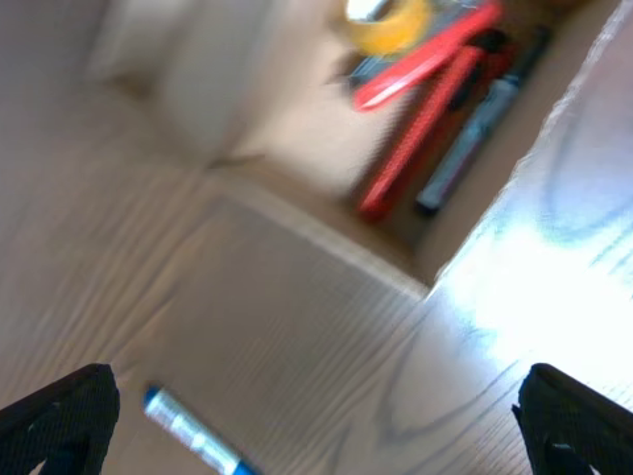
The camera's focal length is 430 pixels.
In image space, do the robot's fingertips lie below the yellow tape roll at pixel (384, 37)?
Yes.

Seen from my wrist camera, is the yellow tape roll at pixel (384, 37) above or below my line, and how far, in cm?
7 cm up in the tool frame.

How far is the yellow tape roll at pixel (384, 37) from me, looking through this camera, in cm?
Its depth is about 26 cm.

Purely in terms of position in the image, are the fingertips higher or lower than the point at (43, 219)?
The fingertips are lower in the image.

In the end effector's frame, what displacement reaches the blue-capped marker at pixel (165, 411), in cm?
Move the gripper 13 cm to the left, 23 cm down and 19 cm forward.

